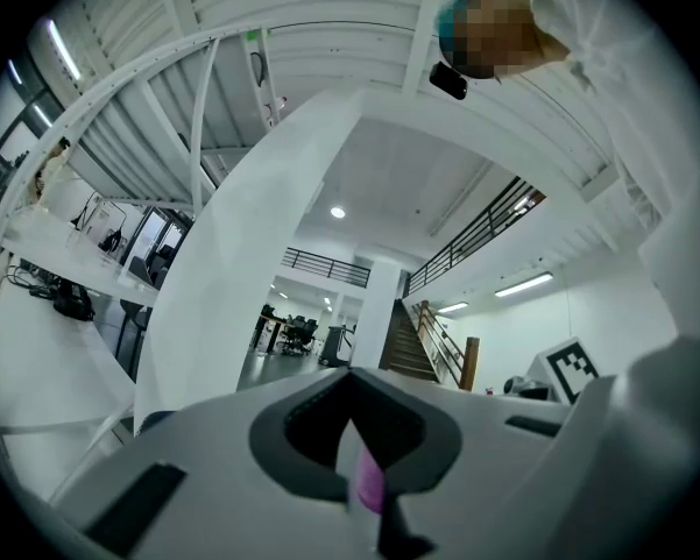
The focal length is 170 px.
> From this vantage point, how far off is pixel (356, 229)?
roughly 6.69 m
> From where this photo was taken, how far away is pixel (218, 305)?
roughly 0.35 m
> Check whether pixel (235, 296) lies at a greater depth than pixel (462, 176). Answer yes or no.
no
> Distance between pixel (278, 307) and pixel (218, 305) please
roughly 5.96 m
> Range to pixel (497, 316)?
roughly 2.98 m
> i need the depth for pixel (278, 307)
roughly 5.84 m
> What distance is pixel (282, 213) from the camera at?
roughly 0.54 m
